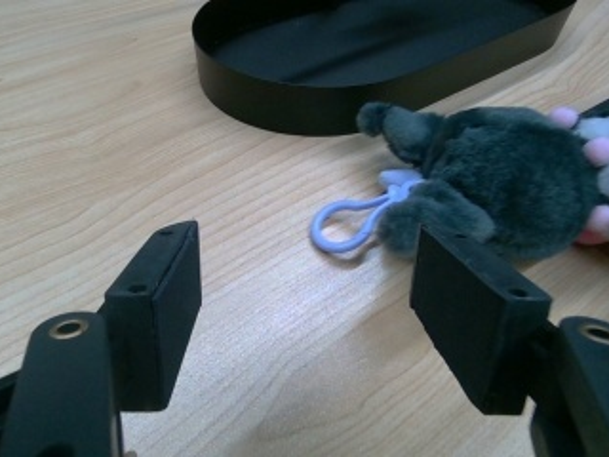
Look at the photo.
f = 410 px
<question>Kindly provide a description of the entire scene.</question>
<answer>A dark, fluffy plush toy with pink parts and a lavender clip lies on a light surface with a wood-grain pattern. A black tray with rounded ends stands behind it, partly outside the frame. Two black gripper jaws extend into view from the lower left and lower right.</answer>
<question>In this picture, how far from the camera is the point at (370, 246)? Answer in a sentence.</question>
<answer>I'd estimate 182 mm.</answer>
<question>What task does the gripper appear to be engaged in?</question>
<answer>The open gripper appears to be approaching the items on the surface, possibly to pick one up.</answer>
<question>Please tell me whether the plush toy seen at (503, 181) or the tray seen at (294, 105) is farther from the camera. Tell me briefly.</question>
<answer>The tray, I'd say.</answer>
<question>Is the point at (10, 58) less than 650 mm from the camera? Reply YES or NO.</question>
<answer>YES</answer>
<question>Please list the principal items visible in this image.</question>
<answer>Plush toy with clip, black tray, gripper jaws, wooden-patterned surface</answer>
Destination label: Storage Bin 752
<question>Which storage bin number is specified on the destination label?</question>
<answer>The destination label specifies storage bin 752.</answer>
